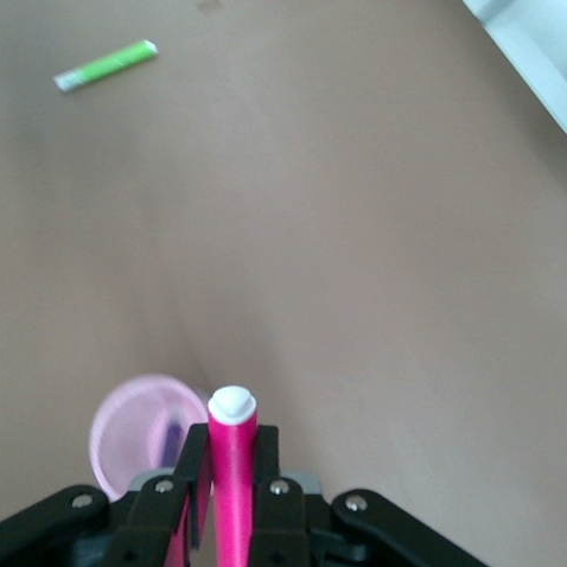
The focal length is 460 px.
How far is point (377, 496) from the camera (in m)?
0.112
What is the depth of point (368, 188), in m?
0.478
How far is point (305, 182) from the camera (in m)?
0.491
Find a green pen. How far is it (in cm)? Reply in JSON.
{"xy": [107, 67], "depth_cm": 58.4}
